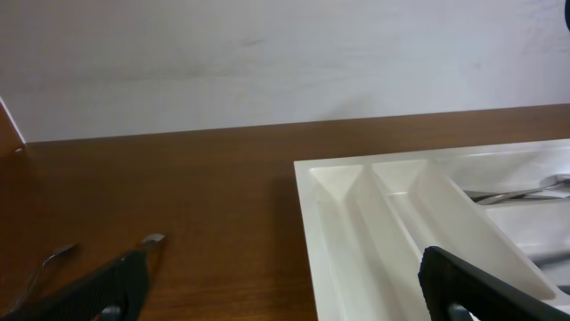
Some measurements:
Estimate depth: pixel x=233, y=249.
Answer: 32.1 centimeters.
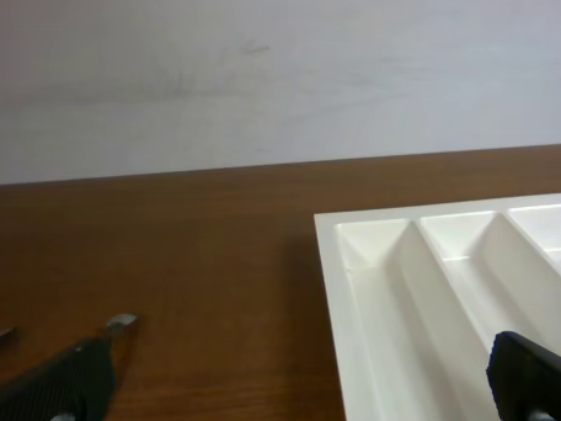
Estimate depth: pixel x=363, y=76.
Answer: 55.3 centimeters.
